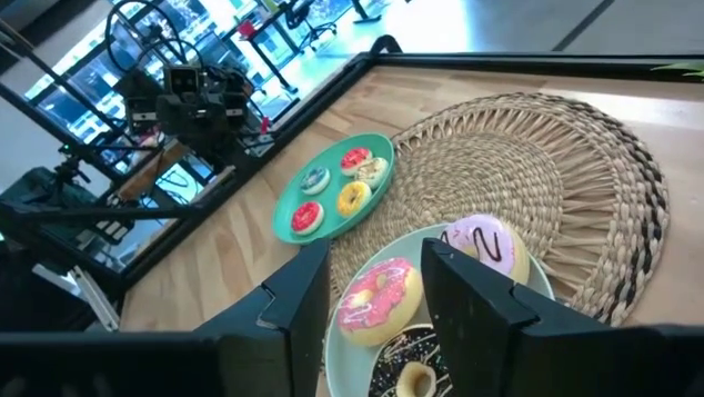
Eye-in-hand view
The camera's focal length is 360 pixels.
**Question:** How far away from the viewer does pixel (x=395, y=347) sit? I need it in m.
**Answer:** 0.261

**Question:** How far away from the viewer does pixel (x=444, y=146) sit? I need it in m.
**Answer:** 0.452

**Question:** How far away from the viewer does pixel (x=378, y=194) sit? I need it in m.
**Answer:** 0.435

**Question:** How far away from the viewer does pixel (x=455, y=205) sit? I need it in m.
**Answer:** 0.371

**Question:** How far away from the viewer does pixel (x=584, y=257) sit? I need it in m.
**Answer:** 0.263

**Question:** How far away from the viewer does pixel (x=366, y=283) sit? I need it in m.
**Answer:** 0.321

